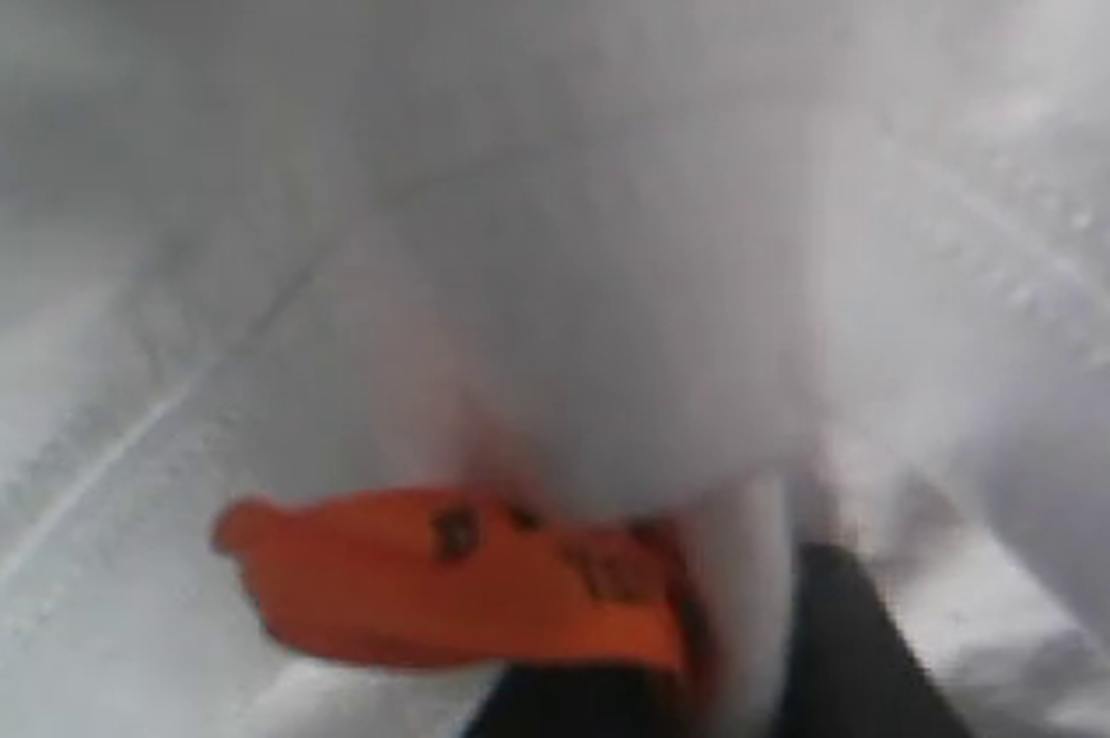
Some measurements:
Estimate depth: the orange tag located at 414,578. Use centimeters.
Roughly 10.8 cm.

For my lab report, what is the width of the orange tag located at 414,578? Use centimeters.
I'd put it at 1.1 cm.

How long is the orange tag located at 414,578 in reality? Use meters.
It comes to about 0.029 m.

